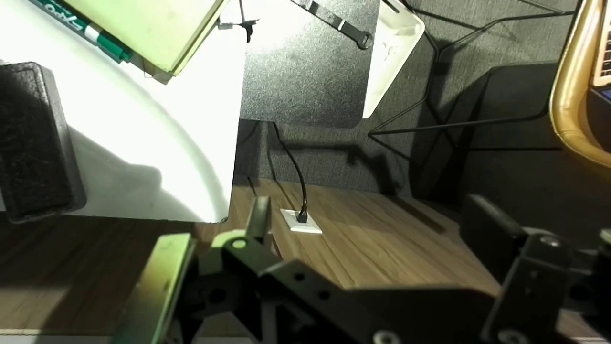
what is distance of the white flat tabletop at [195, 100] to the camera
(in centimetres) 33.7
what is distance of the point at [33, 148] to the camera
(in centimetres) 28.1
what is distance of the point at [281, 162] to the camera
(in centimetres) 134.6
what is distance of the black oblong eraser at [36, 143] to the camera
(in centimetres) 28.2
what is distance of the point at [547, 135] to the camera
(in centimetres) 118.6
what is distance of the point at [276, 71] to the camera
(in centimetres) 39.6
